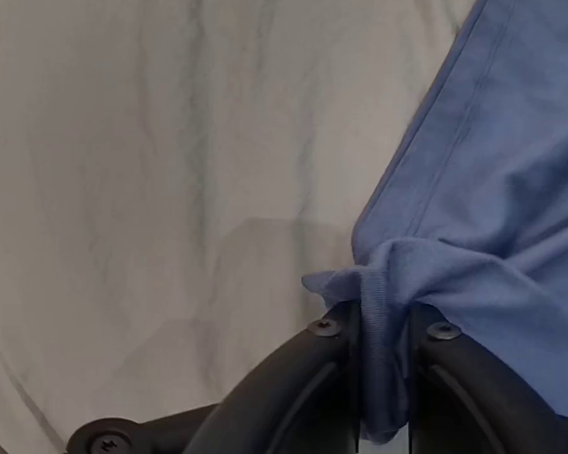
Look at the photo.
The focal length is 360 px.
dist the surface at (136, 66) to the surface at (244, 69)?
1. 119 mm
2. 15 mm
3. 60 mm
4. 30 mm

3. 60 mm

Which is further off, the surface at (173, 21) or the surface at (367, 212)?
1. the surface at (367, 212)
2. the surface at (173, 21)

2. the surface at (173, 21)

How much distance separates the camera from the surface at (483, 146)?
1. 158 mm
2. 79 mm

1. 158 mm

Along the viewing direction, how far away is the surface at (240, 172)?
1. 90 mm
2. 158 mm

2. 158 mm

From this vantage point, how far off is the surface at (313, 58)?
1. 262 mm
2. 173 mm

2. 173 mm

